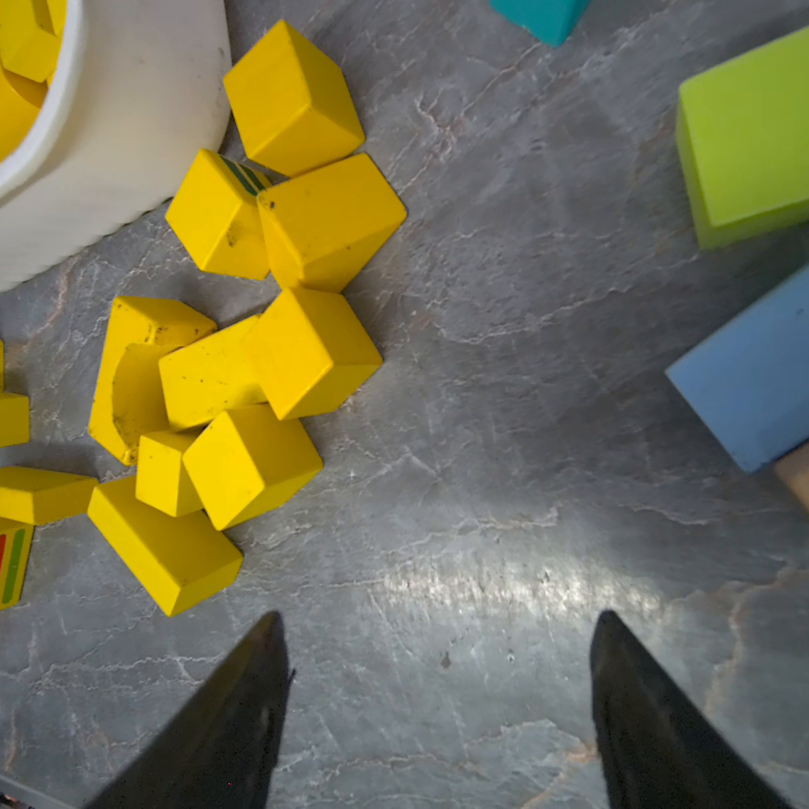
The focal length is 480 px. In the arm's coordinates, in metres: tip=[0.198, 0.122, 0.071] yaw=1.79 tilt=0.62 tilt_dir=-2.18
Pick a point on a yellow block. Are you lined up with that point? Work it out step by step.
Yellow block: at (182, 558)
Going straight down, the gripper lands at: (522, 540)
Offset right in the picture: about -0.130 m
Offset up in the picture: about -0.020 m
Picture right, in the arm's axes = (cos(yaw), sin(yaw)) = (cos(1.79), sin(1.79)) = (-0.217, 0.976)
Picture up, in the arm's axes = (-sin(yaw), cos(yaw)) = (-0.976, -0.217)
Move = offset right * picture right + offset up * picture up = -0.130 * (-0.217, 0.976) + (-0.020) * (-0.976, -0.217) = (0.048, -0.123) m
New position = tip + move = (0.198, 0.122) + (0.048, -0.123) = (0.246, -0.001) m
Length of the move = sqrt(0.048^2 + (-0.123)^2) = 0.132 m
Lined up (within 0.02 m)? 0.132 >= 0.02, so no
